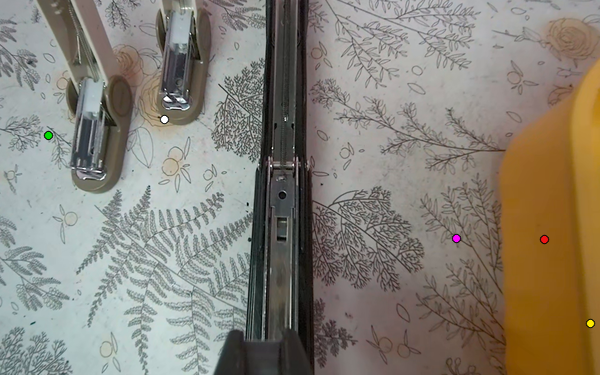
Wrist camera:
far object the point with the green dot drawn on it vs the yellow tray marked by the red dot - the point with the green dot drawn on it
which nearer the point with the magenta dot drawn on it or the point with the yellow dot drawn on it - the point with the yellow dot drawn on it
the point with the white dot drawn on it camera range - 18.7 cm
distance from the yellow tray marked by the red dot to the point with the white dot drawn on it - 19.9 cm
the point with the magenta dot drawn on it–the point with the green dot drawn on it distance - 25.4 cm
